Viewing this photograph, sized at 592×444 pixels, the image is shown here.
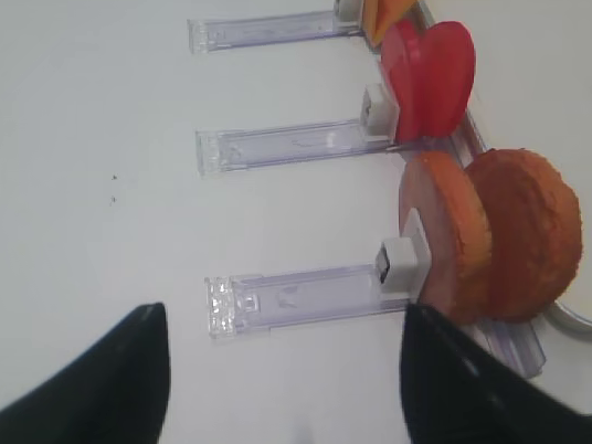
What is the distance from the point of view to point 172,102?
435 millimetres

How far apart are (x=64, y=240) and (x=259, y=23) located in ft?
0.851

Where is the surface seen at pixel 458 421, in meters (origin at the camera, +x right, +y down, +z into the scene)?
(0.026, 0.031, 0.088)

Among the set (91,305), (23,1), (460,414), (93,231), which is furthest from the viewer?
(23,1)

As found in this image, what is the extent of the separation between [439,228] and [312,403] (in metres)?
0.122

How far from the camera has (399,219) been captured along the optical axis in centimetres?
34.4

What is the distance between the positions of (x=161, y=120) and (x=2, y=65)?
0.161 m

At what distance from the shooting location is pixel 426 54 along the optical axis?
0.354 metres

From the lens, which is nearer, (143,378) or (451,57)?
(143,378)

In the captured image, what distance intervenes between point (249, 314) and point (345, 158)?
0.141 meters

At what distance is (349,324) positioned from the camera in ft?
1.091

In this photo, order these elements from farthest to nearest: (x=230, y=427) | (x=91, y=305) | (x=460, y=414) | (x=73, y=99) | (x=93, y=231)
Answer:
(x=73, y=99)
(x=93, y=231)
(x=91, y=305)
(x=230, y=427)
(x=460, y=414)

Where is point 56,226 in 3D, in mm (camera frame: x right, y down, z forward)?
(-165, 3, 371)

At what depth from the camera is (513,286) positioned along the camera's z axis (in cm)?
28.2

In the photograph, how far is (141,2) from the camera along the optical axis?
0.506m

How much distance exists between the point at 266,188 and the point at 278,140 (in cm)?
4.6

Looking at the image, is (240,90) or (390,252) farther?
(240,90)

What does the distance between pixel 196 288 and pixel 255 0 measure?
301 mm

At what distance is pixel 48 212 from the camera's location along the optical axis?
0.377m

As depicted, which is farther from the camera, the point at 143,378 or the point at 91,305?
the point at 91,305

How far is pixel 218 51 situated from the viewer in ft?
1.535

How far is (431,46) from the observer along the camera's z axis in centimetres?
35.5

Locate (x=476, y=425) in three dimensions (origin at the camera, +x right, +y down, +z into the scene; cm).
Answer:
(2.6, 2.9, 8.1)
